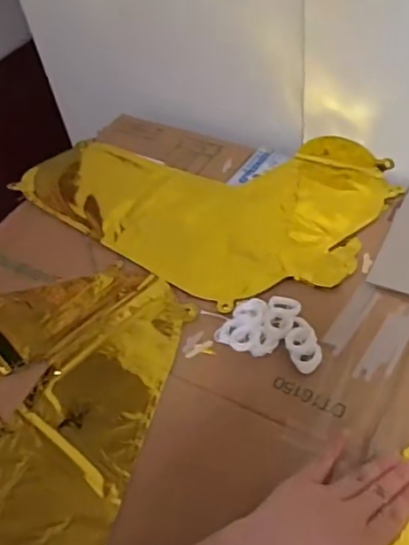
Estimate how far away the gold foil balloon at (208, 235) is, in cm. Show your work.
Endpoints: (30, 201), (402, 191)
Real size ≈ 42.7 cm
Apparent size = sqrt((402 - 30)^2 + (201 - 191)^2) = 372 px
Focal length ≈ 570 px
Distance from the camera = focal length * real size / apparent size = 570 * 42.7 / 372 = 65.4 cm
